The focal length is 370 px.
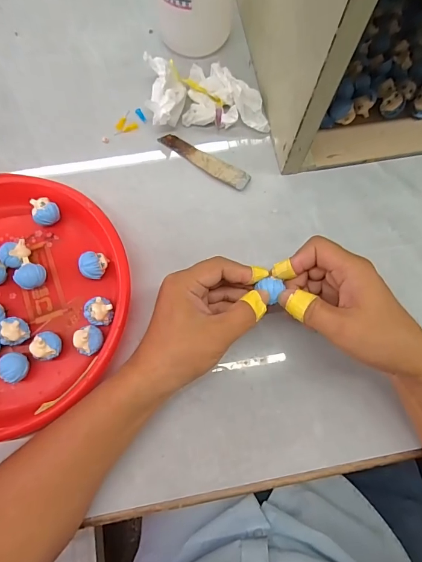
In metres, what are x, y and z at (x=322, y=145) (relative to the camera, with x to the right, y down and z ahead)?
(0.128, -0.156, 0.420)

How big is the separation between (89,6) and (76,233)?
1.083ft

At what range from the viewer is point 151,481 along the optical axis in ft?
1.11

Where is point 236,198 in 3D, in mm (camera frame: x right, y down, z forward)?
(28, -94, 417)

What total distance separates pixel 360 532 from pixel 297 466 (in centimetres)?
19.6

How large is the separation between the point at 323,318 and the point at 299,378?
94 millimetres

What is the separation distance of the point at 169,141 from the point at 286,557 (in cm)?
47.8

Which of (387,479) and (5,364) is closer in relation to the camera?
(5,364)

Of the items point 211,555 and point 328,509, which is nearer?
point 211,555

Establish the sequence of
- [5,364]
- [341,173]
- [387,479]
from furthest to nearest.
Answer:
[387,479], [341,173], [5,364]

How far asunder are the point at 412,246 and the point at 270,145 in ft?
0.66

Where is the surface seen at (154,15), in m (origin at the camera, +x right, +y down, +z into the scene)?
(-0.076, -0.354, 0.486)

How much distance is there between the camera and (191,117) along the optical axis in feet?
1.42

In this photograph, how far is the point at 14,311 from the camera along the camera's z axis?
37.4 cm

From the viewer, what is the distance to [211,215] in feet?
1.36

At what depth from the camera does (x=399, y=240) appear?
0.41m

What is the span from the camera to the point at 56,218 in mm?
390

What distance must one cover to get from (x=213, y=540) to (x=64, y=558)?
0.75 metres

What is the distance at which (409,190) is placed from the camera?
421mm

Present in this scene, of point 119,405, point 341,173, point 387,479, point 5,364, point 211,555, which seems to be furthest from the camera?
point 387,479

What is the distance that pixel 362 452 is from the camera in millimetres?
351

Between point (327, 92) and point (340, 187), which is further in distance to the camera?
point (340, 187)

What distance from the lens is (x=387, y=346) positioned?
0.921 ft
